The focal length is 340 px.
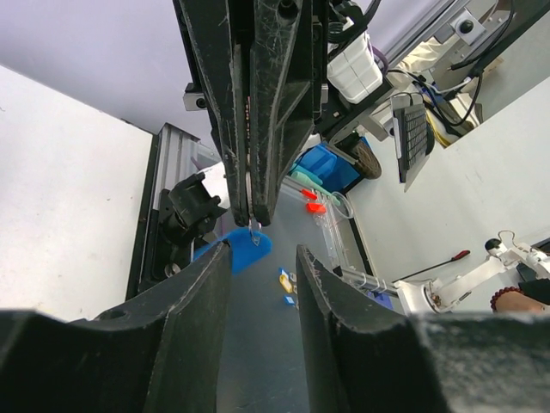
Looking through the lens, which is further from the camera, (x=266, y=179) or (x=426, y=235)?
(x=426, y=235)

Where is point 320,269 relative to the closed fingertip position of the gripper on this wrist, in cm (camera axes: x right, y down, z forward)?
(2.0, 0.2, -4.2)

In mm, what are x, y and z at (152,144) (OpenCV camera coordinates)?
(-264, -145, 737)

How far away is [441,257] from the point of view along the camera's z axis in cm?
220.7

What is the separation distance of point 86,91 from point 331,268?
0.717 meters

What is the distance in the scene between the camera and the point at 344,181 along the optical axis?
2.082 meters

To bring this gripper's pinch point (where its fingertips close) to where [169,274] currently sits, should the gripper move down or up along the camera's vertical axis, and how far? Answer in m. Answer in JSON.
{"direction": "down", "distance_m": 0.092}

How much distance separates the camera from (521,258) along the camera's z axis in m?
0.856

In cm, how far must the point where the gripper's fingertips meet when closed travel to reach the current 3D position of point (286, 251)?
68.6

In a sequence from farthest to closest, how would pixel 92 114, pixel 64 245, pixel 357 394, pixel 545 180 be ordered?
pixel 545 180, pixel 92 114, pixel 64 245, pixel 357 394

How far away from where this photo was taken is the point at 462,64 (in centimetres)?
57.8

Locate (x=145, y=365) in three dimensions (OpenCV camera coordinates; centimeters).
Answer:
(-2.0, 2.5, 5.4)

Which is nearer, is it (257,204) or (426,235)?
(257,204)

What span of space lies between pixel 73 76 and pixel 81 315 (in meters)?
0.491

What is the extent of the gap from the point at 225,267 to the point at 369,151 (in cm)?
192.0

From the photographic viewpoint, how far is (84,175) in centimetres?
58.2

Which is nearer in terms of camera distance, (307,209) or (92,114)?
(92,114)

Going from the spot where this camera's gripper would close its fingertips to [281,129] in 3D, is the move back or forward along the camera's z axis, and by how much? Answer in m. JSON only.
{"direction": "forward", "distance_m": 0.020}

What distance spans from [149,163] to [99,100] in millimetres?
187

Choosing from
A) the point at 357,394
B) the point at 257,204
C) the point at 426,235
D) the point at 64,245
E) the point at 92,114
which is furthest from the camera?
the point at 426,235

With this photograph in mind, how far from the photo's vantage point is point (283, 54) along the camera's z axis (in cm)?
13.0

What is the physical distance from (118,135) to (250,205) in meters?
0.650

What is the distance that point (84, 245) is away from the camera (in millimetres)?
514

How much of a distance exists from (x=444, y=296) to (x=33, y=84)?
111.9cm

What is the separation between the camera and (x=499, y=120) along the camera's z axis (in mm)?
2185

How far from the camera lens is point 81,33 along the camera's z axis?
0.620 metres

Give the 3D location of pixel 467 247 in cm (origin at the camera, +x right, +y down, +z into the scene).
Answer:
(121.8, 23.2, 210.5)
